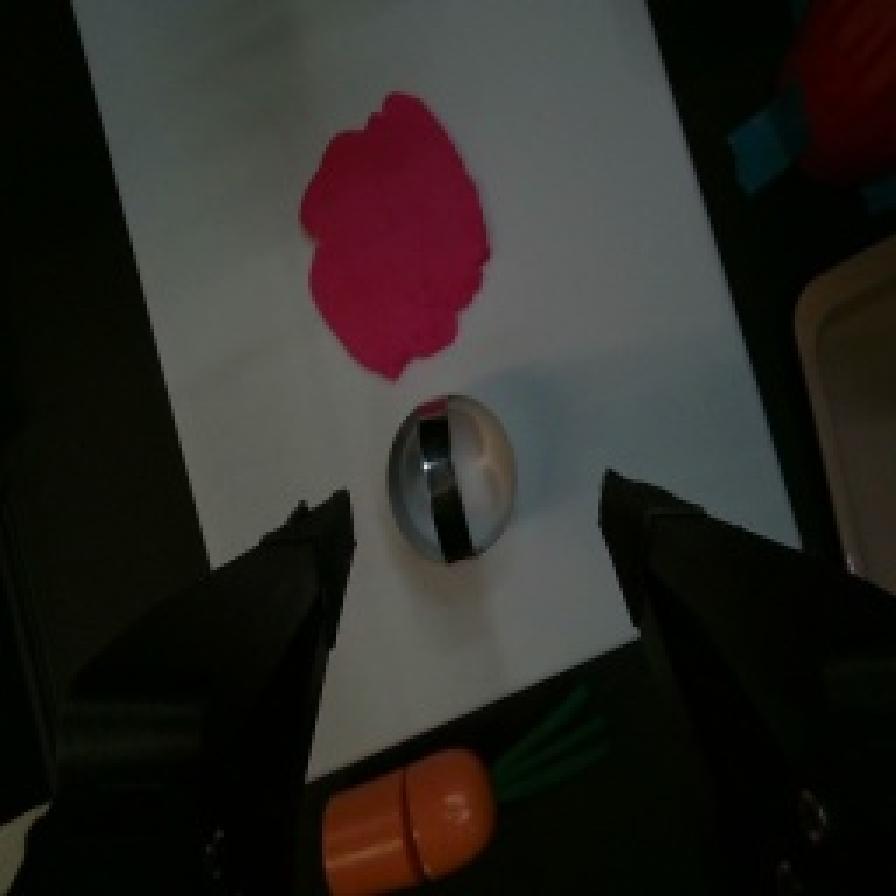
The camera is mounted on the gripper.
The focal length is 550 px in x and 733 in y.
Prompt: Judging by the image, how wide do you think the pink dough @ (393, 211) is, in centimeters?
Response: Around 8.6 cm.

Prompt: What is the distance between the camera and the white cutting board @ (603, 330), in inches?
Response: Around 10.1 in.

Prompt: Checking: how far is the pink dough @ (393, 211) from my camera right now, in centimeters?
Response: Around 26.1 cm.

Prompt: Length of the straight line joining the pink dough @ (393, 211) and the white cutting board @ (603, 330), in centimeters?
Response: Around 10.8 cm.

